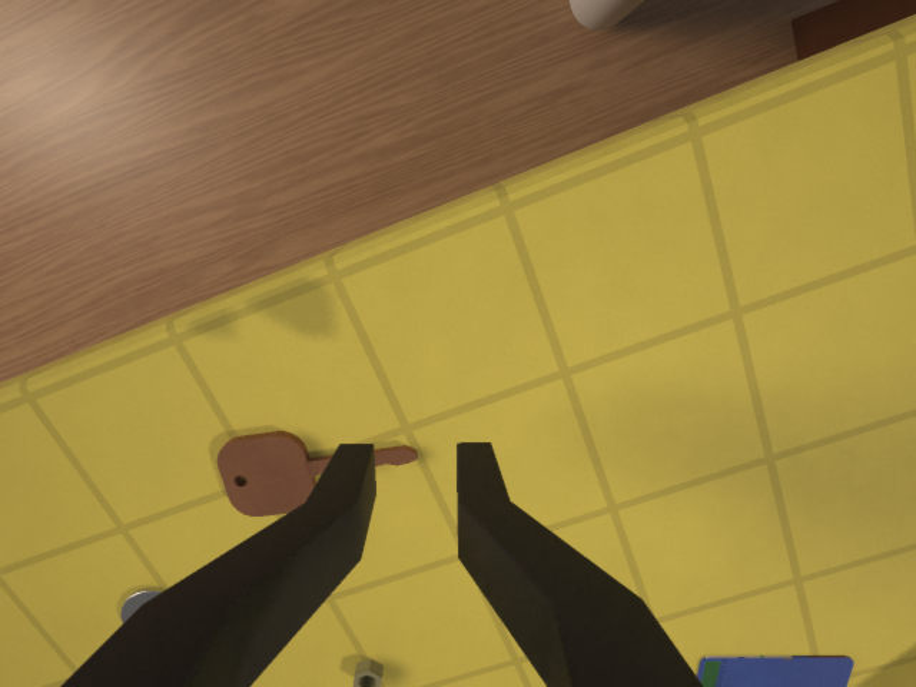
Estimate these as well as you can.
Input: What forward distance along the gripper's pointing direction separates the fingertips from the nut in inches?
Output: 1.5 inches
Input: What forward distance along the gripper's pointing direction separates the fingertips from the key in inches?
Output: 1.5 inches
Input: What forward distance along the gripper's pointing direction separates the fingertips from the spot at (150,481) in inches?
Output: 1.7 inches
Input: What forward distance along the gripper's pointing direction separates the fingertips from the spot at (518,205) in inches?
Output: 1.5 inches
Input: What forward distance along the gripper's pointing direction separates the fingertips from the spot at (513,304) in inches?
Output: 1.5 inches
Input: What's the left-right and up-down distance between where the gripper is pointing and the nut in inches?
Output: left: 0.8 inches; down: 4.1 inches
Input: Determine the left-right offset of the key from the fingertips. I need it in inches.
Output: left: 1.7 inches
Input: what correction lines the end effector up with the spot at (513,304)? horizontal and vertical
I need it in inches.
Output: right: 1.0 inches; up: 1.1 inches
